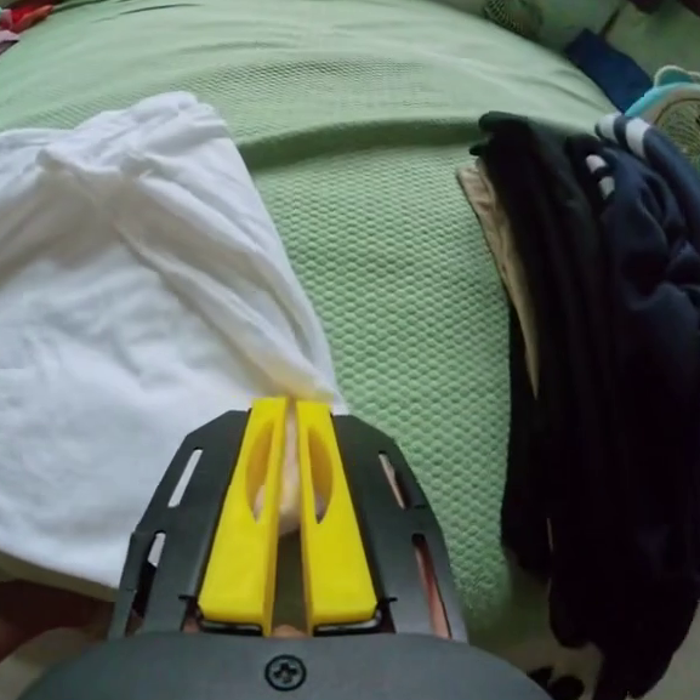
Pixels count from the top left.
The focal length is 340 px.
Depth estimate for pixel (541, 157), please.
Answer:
18.5 centimeters
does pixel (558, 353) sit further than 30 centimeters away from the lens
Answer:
no
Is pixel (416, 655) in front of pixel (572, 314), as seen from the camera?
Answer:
yes
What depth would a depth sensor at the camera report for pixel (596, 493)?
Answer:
13.3 centimeters
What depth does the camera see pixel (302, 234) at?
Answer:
22.9 centimeters
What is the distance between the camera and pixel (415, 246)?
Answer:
24.3 centimeters
